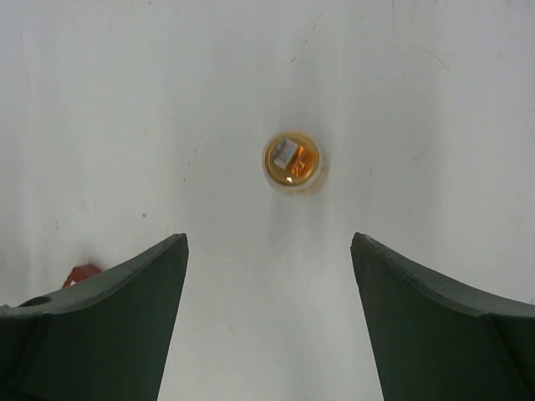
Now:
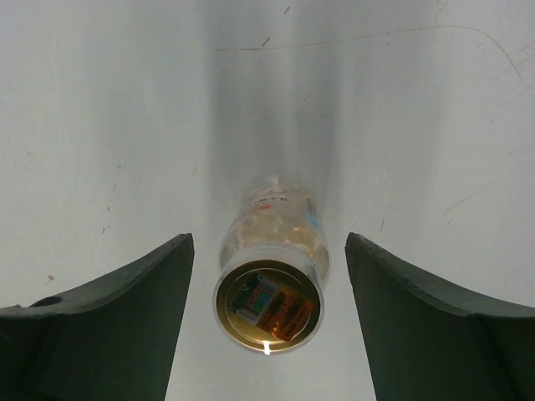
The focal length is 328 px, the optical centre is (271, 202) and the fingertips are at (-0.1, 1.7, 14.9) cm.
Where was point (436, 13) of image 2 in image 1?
[393, 39]
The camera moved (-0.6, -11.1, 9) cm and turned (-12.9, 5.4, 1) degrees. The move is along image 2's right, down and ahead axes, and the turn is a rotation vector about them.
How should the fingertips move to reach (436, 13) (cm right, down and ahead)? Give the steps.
In image 1: (393, 39)
Lens distortion: small
With the camera's turn undone = (393, 39) rotated by (12.9, -5.4, -1) degrees = (371, -61)
Disparity in y = -61 - 13 = -74 px
Pixels from centre = -61 - 202 = -263 px
Depth = (focal length × move down - pixels from centre × move ahead) / disparity = (328 × (-11.1) - (-263) × 9) / (-74) = (-3640.8 - (-2367)) / (-74) = -1273.8 / (-74) = 17.2 cm
Right of the camera ≈ 8.8 cm
Down from the camera ≈ -10.1 cm
Offset = (right, down, depth) - fingertips = (8.8, -10.1, 17.2) - (-0.1, 1.7, 14.9) = (8.9, -11.8, 2.3) cm
Between the fingers? no
